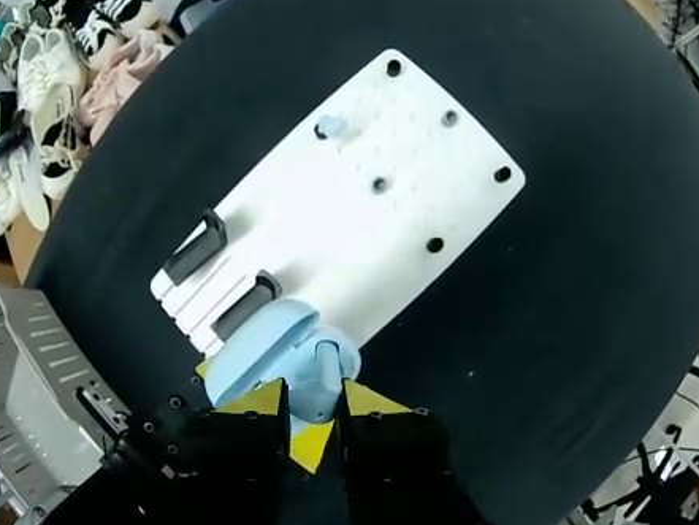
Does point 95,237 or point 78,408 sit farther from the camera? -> point 95,237
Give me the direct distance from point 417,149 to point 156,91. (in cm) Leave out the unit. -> 25.6
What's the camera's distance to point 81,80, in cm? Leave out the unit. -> 47.7
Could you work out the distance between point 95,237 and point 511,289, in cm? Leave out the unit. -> 39.5
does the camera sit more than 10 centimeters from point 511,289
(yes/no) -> Yes
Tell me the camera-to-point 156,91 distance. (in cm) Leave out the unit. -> 25.9
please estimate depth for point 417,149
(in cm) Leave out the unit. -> 24.4
